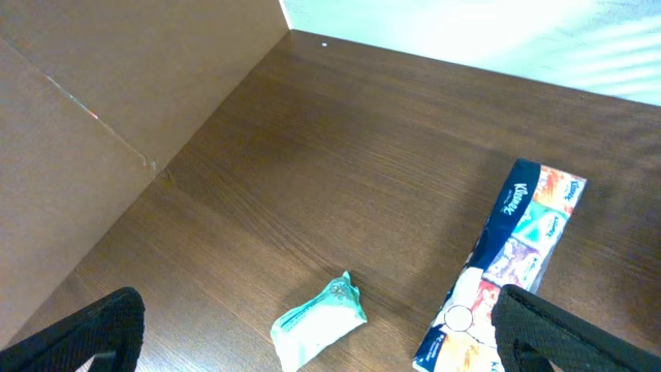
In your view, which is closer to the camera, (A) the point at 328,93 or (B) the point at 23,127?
(B) the point at 23,127

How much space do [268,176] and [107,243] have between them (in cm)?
29.3

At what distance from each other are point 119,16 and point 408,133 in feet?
1.46

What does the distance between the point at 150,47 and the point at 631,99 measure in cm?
70.3

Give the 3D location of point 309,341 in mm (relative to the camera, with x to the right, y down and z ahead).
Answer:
(-24, 172, 372)

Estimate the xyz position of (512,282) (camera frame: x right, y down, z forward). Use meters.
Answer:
(0.179, 0.094, 0.329)

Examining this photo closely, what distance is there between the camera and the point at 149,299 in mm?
485

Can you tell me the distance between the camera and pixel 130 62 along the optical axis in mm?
493

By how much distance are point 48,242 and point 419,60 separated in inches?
26.19

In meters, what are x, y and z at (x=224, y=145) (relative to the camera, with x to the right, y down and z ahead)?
(-0.193, -0.076, 0.608)

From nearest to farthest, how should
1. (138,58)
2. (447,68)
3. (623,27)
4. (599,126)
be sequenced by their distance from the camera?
(623,27)
(599,126)
(138,58)
(447,68)

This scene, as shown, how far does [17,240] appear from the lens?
1.503 ft

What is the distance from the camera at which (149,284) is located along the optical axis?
1.631 ft

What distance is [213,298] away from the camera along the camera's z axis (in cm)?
46.2

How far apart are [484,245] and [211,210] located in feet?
1.32

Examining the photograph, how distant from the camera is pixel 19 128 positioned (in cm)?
41.3

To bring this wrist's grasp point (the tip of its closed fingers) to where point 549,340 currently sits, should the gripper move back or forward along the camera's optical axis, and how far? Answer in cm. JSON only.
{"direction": "back", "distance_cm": 2.5}

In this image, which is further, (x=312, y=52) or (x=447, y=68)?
(x=312, y=52)

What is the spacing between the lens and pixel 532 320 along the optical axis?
7.5 cm

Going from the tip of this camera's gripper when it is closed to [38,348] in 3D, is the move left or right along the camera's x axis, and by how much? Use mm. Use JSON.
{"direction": "left", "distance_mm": 52}

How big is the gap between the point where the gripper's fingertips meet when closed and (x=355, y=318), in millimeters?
303

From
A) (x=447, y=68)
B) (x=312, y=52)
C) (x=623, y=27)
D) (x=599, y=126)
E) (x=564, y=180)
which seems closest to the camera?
(x=564, y=180)

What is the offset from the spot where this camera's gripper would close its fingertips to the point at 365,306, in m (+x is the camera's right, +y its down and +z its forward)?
(0.042, 0.112, 0.314)

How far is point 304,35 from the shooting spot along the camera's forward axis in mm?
721

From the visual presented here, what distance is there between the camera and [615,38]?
41.6 centimetres

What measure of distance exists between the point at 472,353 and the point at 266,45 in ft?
2.17

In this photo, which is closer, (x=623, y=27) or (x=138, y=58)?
(x=623, y=27)
